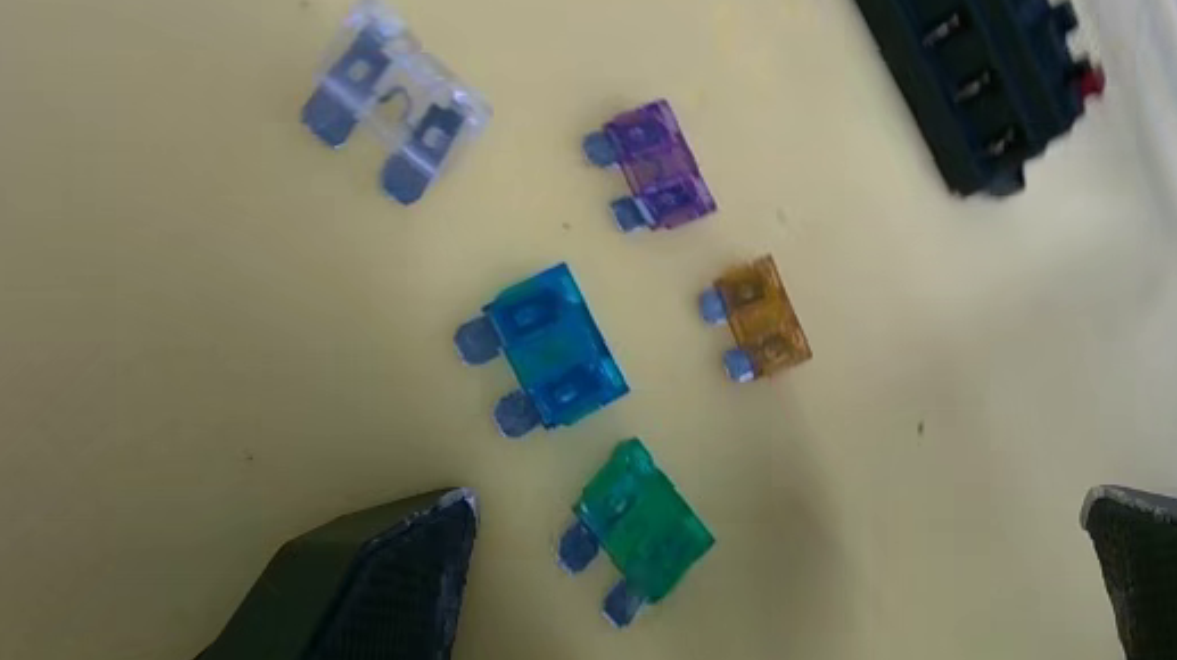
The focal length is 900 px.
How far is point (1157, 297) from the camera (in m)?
0.320
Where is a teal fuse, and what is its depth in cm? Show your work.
Location: (552, 349)
Edges: (504, 292), (571, 424)
Size in pixels = √((571 - 504)² + (424 - 292)²) = 148 px
Actual size ≈ 1.7 cm
Distance from the camera = focal length × actual size / size in pixels = 900 × 1.7 / 148 = 10.3 cm
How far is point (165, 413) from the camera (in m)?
0.080
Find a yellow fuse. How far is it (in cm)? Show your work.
Location: (761, 315)
Edges: (730, 270), (773, 373)
Size in pixels = √((773 - 730)² + (373 - 270)²) = 112 px
Actual size ≈ 1.7 cm
Distance from the camera = focal length × actual size / size in pixels = 900 × 1.7 / 112 = 13.7 cm
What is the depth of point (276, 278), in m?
0.089
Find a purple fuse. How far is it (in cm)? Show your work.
Location: (649, 160)
Edges: (620, 114), (672, 225)
Size in pixels = √((672 - 620)² + (225 - 114)²) = 123 px
Actual size ≈ 1.7 cm
Distance from the camera = focal length × actual size / size in pixels = 900 × 1.7 / 123 = 12.4 cm
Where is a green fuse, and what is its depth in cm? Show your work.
Location: (643, 526)
Edges: (585, 486), (682, 576)
Size in pixels = √((682 - 585)² + (576 - 486)²) = 132 px
Actual size ≈ 1.7 cm
Distance from the camera = focal length × actual size / size in pixels = 900 × 1.7 / 132 = 11.6 cm
